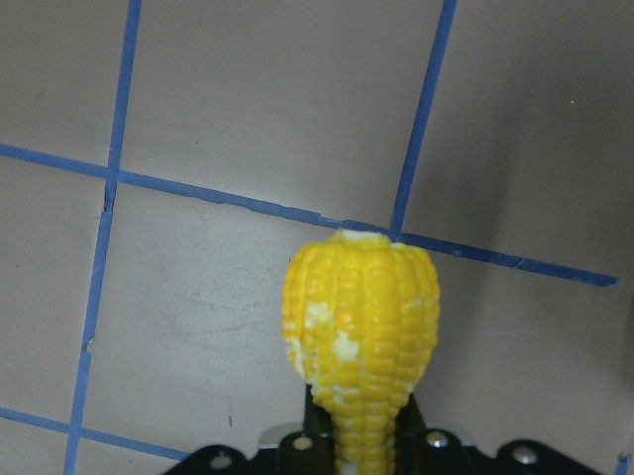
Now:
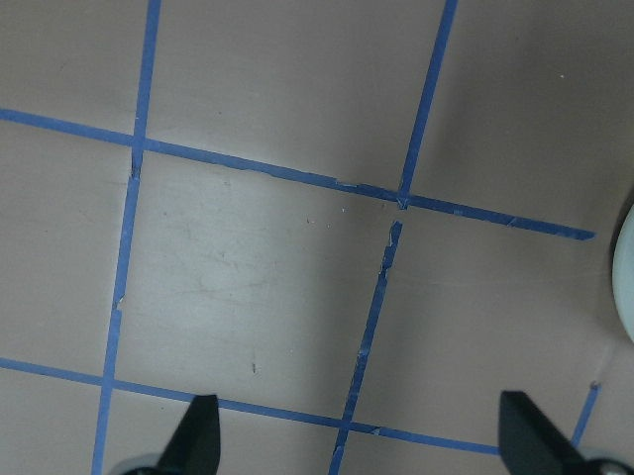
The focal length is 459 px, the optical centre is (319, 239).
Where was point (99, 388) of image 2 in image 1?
[66, 436]
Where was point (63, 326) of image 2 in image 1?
[31, 367]
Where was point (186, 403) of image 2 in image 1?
[156, 457]
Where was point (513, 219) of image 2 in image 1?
[521, 261]
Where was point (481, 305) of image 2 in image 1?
[486, 358]
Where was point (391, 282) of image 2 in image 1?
hidden
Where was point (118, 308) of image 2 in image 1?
[87, 350]
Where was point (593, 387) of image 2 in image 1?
[622, 459]
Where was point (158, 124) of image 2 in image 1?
[133, 155]
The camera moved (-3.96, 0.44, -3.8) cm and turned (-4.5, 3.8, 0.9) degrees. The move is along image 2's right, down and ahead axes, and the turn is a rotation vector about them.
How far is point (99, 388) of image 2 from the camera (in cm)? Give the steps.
In image 1: (66, 436)
Lens distortion: small
Without the rotation = (66, 436) rotated by (4.5, -3.8, -0.9) degrees = (36, 406)
Parallax in x = 36 - 99 = -63 px
Pixels from centre = 36 - 319 = -283 px
Depth = (focal length * move right - pixels from centre * move ahead) / parallax = (459 * (-3.96) - (-283) * (-3.8)) / (-63) = (-1817.64 - 1075.4) / (-63) = -2893.04 / (-63) = 45.9 cm
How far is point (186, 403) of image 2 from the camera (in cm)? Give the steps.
In image 1: (156, 457)
Lens distortion: small
Without the rotation = (156, 457) rotated by (4.5, -3.8, -0.9) degrees = (130, 422)
Parallax in x = 130 - 186 = -56 px
Pixels from centre = 130 - 319 = -189 px
Depth = (focal length * move right - pixels from centre * move ahead) / parallax = (459 * (-3.96) - (-189) * (-3.8)) / (-56) = (-1817.64 - 718.2) / (-56) = -2535.84 / (-56) = 45.3 cm
